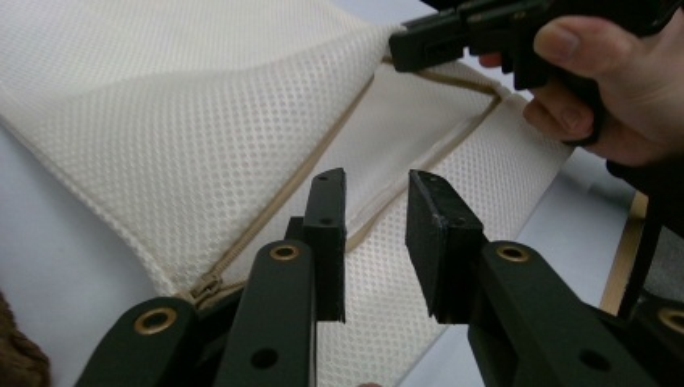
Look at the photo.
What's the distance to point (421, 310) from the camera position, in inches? around 6.8 in
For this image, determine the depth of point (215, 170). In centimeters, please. around 15.4 cm
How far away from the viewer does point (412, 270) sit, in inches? around 7.3 in
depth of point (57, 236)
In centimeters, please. around 15.6 cm
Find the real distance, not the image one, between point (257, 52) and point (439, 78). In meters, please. around 0.145 m
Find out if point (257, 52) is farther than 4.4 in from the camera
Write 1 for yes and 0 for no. 1
